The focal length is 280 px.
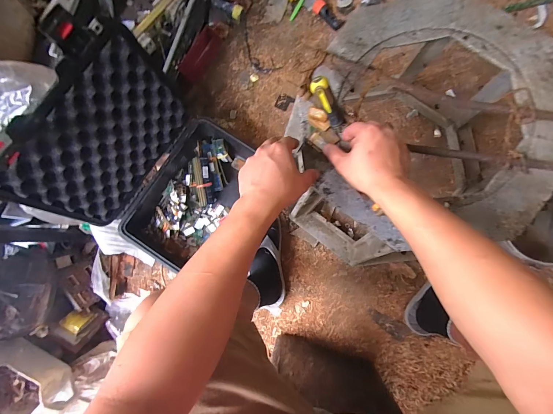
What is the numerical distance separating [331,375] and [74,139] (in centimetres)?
81.4

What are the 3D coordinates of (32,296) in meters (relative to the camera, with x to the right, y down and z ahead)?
(-0.588, 0.215, 0.666)

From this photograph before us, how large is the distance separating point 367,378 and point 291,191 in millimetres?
656

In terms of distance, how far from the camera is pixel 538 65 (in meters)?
0.413

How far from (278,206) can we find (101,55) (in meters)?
0.446

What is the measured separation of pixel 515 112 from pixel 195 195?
0.680 metres

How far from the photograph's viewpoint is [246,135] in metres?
0.823

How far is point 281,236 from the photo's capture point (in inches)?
30.84

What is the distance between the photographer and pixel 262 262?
0.709 metres

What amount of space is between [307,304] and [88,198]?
59.5 centimetres

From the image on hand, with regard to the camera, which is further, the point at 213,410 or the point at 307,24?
the point at 307,24

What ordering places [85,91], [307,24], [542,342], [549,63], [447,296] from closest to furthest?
[542,342], [447,296], [549,63], [85,91], [307,24]

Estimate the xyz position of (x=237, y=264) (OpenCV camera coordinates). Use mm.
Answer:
(-41, 60, 288)

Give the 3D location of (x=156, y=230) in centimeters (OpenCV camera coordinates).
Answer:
(-32.6, 6.5, 74.9)

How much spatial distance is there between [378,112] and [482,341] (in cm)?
67.9

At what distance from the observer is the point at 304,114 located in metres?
0.440

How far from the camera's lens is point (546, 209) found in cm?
68.3

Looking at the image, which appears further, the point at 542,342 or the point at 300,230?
the point at 300,230

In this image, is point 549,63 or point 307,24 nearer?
point 549,63

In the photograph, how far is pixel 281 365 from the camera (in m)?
0.739

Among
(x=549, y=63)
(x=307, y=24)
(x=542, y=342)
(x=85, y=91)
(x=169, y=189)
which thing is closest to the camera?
(x=542, y=342)

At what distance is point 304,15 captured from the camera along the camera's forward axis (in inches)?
33.01

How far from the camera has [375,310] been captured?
73.3cm
